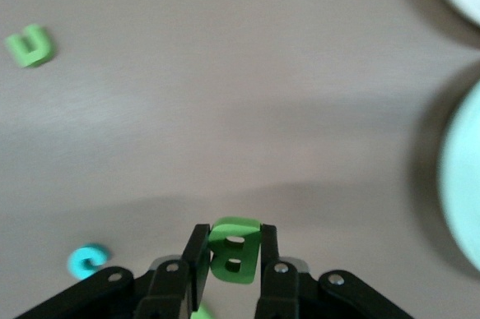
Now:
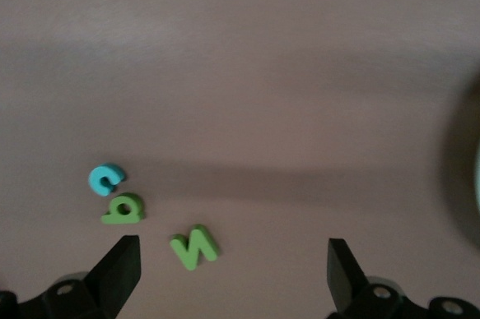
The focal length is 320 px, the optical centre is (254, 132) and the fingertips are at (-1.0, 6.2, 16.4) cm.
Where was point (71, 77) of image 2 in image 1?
[47, 159]
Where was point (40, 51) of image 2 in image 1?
[13, 136]
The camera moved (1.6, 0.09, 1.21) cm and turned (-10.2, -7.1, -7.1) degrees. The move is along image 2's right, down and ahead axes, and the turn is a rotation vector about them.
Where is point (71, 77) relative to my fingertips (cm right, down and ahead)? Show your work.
In image 1: (47, 159)
Lens distortion: small
With the camera's turn undone = (47, 159) rotated by (10.2, 7.1, 7.1) degrees = (100, 80)
Parallax in x = 100 - 71 = 29 px
Pixels from centre = 100 - 254 = -154 px
Depth = (focal length * move right - pixels from centre * move ahead) / parallax = (320 * 1.6 - (-154) * 1.21) / 29 = (512 - (-186.34)) / 29 = 698.34 / 29 = 24.1 cm
Right of the camera = (x - centre x) * depth / focal length = (71 - 254) * 24.1 / 320 = -13.8 cm
Down from the camera = (y - centre y) * depth / focal length = (77 - 132) * 24.1 / 320 = -4.1 cm
From the fingertips = (right, down, depth) - fingertips = (-13.8, -4.1, 24.1) - (-1.0, 6.2, 16.4) = (-12.8, -10.3, 7.7) cm
Is that point where the fingertips would close? no
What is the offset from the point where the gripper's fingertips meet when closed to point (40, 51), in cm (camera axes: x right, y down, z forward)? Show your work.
In image 1: (13, 136)
Lens distortion: small
With the camera's turn undone = (13, 136) rotated by (10.2, 7.1, 7.1) degrees = (71, 55)
Parallax in x = 71 - 40 = 31 px
Pixels from centre = 71 - 254 = -183 px
Depth = (focal length * move right - pixels from centre * move ahead) / parallax = (320 * 1.6 - (-183) * 1.21) / 31 = (512 - (-221.43)) / 31 = 733.43 / 31 = 23.7 cm
Right of the camera ~ -16.1 cm
Down from the camera ~ -6.1 cm
From the fingertips = (right, down, depth) - fingertips = (-16.1, -6.1, 23.7) - (-1.0, 6.2, 16.4) = (-15.1, -12.3, 7.3) cm
Is that point where the fingertips would close? no
